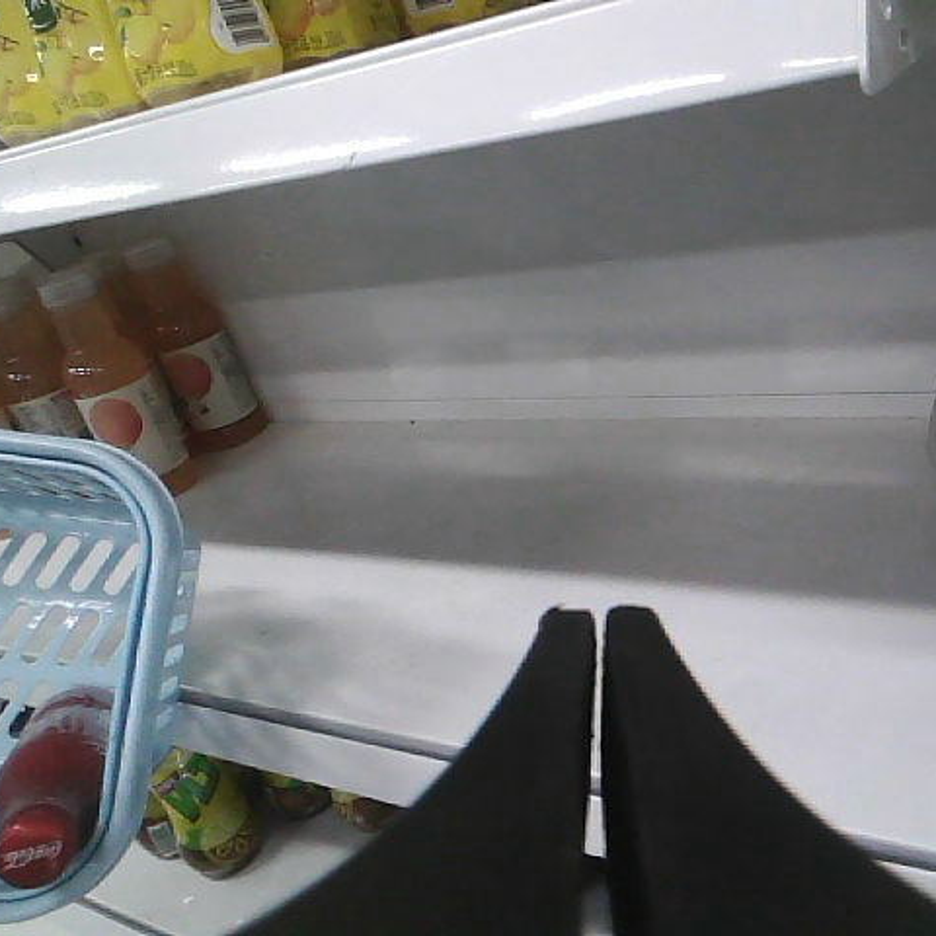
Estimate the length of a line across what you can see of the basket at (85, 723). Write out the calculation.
Actual span ≈ 19.8 cm
Opposite edges: (85, 441), (85, 892)
Span in pixels = 892 − 441 = 451 px
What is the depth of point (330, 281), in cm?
84.9
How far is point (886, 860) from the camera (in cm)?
35.9
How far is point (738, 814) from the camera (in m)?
0.074
